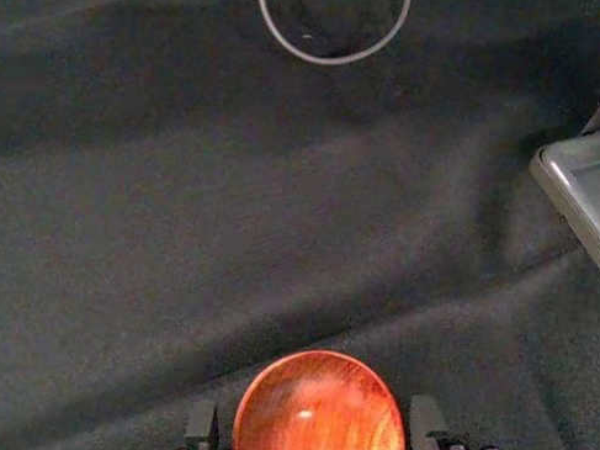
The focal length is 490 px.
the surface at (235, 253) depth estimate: 24.4 cm
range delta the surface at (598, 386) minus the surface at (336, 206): -4.6 cm
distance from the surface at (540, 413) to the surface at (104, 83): 30.0 cm
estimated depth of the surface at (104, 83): 30.4 cm
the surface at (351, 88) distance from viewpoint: 30.2 cm
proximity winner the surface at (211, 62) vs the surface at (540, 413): the surface at (540, 413)
